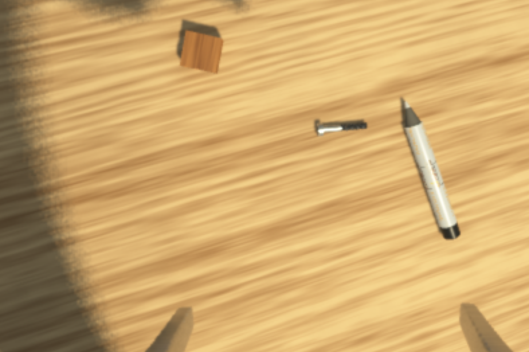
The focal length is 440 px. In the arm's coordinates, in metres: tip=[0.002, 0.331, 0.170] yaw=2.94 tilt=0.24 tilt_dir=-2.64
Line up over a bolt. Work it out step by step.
Bolt: at (339, 128)
Spot straight below the gripper: (266, 152)
Offset right in the picture ≈ 0.061 m
Offset up in the picture ≈ 0.020 m
Picture right, in the arm's axes = (cos(yaw), sin(yaw)) = (cos(2.94), sin(2.94)) = (-0.980, 0.200)
Picture up, in the arm's axes = (-sin(yaw), cos(yaw)) = (-0.200, -0.980)
Move = offset right * picture right + offset up * picture up = 0.061 * (-0.980, 0.200) + 0.020 * (-0.200, -0.980) = (-0.064, -0.007) m
New position = tip + move = (0.002, 0.331) + (-0.064, -0.007) = (-0.062, 0.324) m
Distance to move = sqrt((-0.064)^2 + (-0.007)^2) = 0.064 m
Lined up to begin with (within 0.02 m)? 0.064 >= 0.02, so no
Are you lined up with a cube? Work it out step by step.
Cube: at (202, 51)
Spot straight below the gripper: (266, 152)
Offset right in the picture ≈ -0.048 m
Offset up in the picture ≈ 0.083 m
Picture right, in the arm's axes = (cos(yaw), sin(yaw)) = (cos(2.94), sin(2.94)) = (-0.980, 0.200)
Picture up, in the arm's axes = (-sin(yaw), cos(yaw)) = (-0.200, -0.980)
Move = offset right * picture right + offset up * picture up = -0.048 * (-0.980, 0.200) + 0.083 * (-0.200, -0.980) = (0.030, -0.091) m
New position = tip + move = (0.002, 0.331) + (0.030, -0.091) = (0.032, 0.240) m
Distance to move = sqrt(0.030^2 + (-0.091)^2) = 0.096 m
Lined up (within 0.02 m)? 0.096 >= 0.02, so no
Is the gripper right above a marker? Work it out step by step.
Marker: at (431, 175)
Spot straight below the gripper: (266, 152)
Offset right in the picture ≈ 0.143 m
Offset up in the picture ≈ -0.025 m
Picture right, in the arm's axes = (cos(yaw), sin(yaw)) = (cos(2.94), sin(2.94)) = (-0.980, 0.200)
Picture up, in the arm's axes = (-sin(yaw), cos(yaw)) = (-0.200, -0.980)
Move = offset right * picture right + offset up * picture up = 0.143 * (-0.980, 0.200) + (-0.025) * (-0.200, -0.980) = (-0.135, 0.053) m
New position = tip + move = (0.002, 0.331) + (-0.135, 0.053) = (-0.133, 0.384) m
Distance to move = sqrt((-0.135)^2 + 0.053^2) = 0.145 m
Lined up (within 0.02 m)? 0.145 >= 0.02, so no
